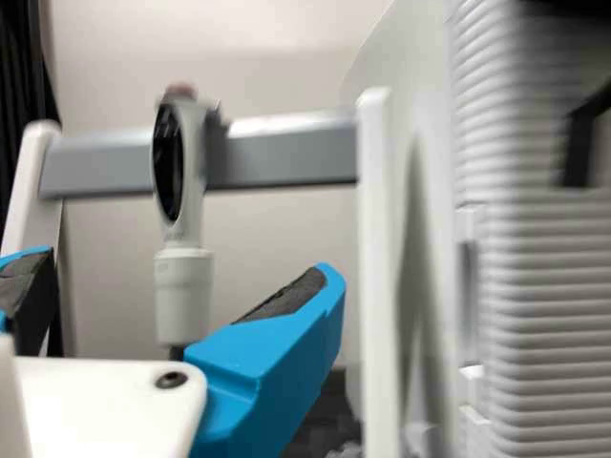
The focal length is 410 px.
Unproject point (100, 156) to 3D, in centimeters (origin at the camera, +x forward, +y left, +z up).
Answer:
(31.7, 15.4, 5.5)

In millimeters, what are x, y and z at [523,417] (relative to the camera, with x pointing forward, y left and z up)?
(198, -102, -88)

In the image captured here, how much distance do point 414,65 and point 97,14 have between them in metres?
1.125

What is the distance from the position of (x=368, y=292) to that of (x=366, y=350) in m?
0.033

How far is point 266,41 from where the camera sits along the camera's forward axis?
1.035 metres

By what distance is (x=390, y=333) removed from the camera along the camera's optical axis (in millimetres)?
240

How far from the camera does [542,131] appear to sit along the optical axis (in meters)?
0.187

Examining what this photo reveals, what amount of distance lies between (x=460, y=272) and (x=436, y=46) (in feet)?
0.431

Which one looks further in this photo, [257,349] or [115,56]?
[115,56]

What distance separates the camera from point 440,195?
0.249m

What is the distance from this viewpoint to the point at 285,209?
997 millimetres

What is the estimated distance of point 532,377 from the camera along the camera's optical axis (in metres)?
0.196

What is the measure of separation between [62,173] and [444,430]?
0.325 meters

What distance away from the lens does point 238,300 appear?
102.5 cm

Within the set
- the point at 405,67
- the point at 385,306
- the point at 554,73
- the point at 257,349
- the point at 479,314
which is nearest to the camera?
the point at 257,349

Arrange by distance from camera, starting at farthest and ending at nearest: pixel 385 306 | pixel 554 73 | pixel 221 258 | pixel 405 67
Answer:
pixel 221 258, pixel 405 67, pixel 385 306, pixel 554 73

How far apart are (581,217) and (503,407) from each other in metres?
0.097

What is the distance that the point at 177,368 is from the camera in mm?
67

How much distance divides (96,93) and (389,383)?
1164mm

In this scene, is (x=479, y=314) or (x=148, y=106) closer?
(x=479, y=314)

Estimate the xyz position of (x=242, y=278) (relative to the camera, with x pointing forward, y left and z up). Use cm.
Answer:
(102.0, 15.5, -11.9)

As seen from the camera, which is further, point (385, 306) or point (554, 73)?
point (385, 306)

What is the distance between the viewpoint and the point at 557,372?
196mm
